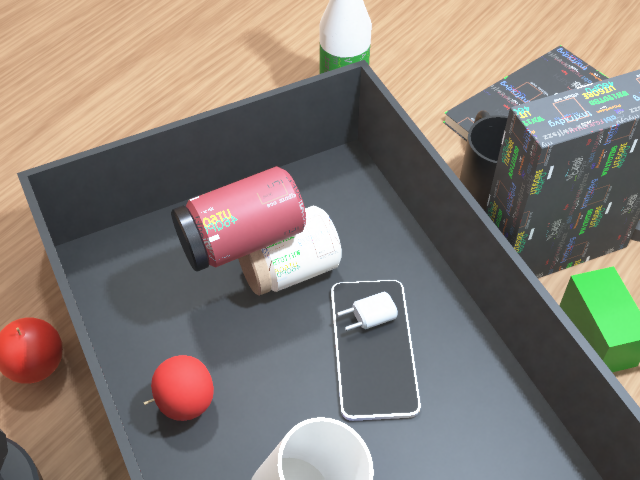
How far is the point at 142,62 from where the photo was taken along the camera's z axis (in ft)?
3.849

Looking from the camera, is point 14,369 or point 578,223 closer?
point 14,369

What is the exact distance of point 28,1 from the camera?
1.255 m

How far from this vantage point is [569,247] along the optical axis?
927 mm

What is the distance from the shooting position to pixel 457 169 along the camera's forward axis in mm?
1054

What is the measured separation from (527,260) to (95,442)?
1.547 ft

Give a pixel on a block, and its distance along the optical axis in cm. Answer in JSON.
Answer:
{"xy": [605, 316], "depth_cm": 85.6}

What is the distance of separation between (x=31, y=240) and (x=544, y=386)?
57.9 cm

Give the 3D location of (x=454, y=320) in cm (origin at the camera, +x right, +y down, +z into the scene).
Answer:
(14.1, 8.5, 91.7)

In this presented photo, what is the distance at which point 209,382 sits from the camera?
82.2 cm

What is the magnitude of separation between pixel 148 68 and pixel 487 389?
24.55 inches

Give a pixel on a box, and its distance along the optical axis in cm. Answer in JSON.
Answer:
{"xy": [570, 175], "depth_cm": 82.0}

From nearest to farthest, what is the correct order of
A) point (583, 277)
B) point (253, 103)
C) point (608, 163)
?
point (608, 163)
point (583, 277)
point (253, 103)

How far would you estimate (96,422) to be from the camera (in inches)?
33.34

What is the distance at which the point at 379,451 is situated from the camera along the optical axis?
0.826 m

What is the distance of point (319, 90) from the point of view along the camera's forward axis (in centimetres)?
98.6

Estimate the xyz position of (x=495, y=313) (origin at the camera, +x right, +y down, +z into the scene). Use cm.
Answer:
(18.0, 7.5, 89.5)

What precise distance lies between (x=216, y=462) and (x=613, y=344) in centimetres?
39.4

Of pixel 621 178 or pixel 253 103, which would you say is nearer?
pixel 621 178
